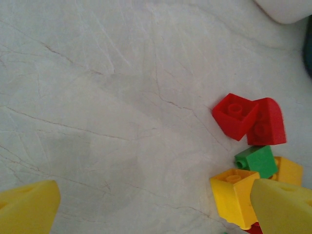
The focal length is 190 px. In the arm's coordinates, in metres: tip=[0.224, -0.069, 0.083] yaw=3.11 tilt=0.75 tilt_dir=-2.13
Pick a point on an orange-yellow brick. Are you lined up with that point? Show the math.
Orange-yellow brick: at (234, 195)
Going straight down, the gripper lands at: (118, 174)
Gap right in the picture ≈ 0.091 m
Gap up in the picture ≈ -0.018 m
Picture right, in the arm's axes = (cos(yaw), sin(yaw)) = (cos(3.11), sin(3.11)) = (-1.000, 0.032)
Picture up, in the arm's axes = (-sin(yaw), cos(yaw)) = (-0.032, -1.000)
Move = gap right * picture right + gap up * picture up = 0.091 * (-1.000, 0.032) + (-0.018) * (-0.032, -1.000) = (-0.090, 0.021) m
New position = tip + move = (0.224, -0.069) + (-0.090, 0.021) = (0.134, -0.048) m
Distance to move = sqrt((-0.090)^2 + 0.021^2) = 0.092 m
Lined up (within 0.02 m)? 0.092 >= 0.02, so no
